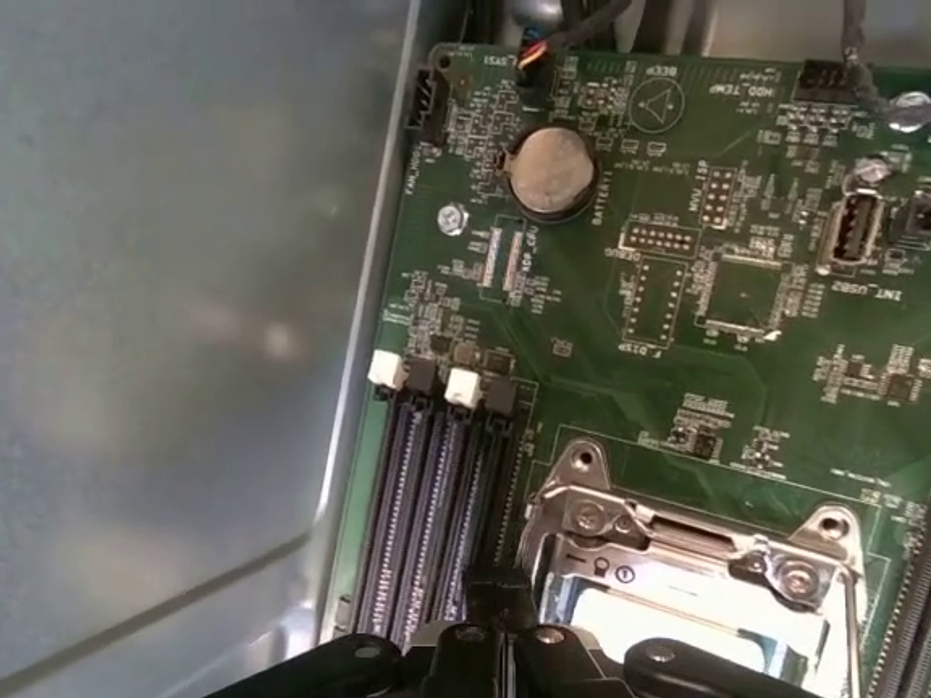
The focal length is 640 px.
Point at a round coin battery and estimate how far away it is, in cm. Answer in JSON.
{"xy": [548, 170], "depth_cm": 14.9}
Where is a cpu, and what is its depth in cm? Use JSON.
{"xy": [655, 621], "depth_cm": 14.6}
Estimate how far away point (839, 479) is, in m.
0.14
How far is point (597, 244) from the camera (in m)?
0.15
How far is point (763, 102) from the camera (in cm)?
13.7
